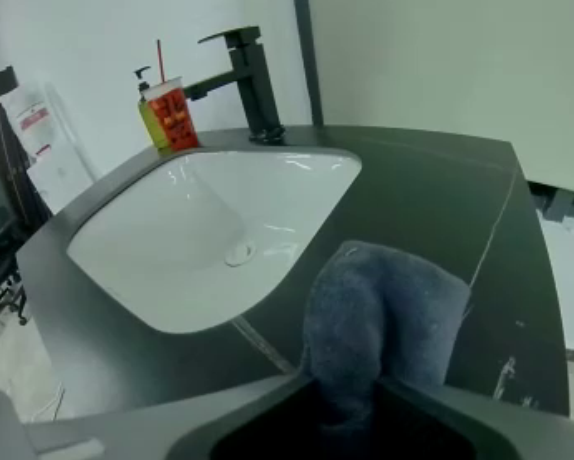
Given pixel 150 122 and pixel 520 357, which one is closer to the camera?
pixel 520 357

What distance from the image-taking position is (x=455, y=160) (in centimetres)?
24.5

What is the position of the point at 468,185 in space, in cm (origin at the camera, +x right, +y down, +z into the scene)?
(17.6, -5.0, 20.4)

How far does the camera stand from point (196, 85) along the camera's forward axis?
0.32m

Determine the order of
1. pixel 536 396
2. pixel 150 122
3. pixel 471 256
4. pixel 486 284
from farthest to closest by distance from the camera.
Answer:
1. pixel 150 122
2. pixel 471 256
3. pixel 486 284
4. pixel 536 396

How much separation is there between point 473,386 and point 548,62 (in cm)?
66.7

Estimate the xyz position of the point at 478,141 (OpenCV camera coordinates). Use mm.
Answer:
(255, -131, 271)

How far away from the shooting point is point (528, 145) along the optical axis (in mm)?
424

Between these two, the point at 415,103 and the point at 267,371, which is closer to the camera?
the point at 267,371

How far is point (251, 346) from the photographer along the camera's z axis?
14.1 cm

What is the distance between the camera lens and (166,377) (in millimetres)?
138

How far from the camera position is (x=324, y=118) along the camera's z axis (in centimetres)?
75.2

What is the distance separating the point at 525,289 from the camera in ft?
0.36

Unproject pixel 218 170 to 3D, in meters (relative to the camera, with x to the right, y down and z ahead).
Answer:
(-0.131, -0.112, 0.478)

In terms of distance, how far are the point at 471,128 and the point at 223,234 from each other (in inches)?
24.94

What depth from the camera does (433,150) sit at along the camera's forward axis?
275mm

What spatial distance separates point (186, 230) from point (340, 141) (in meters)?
0.31

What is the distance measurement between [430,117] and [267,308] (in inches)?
25.47

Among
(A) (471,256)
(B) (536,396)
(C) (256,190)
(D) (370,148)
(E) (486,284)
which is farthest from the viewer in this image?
(C) (256,190)

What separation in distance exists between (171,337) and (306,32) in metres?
0.76

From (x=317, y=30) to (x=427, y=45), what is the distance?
0.29 m

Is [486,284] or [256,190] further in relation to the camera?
[256,190]

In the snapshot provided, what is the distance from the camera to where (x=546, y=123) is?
14.45 inches
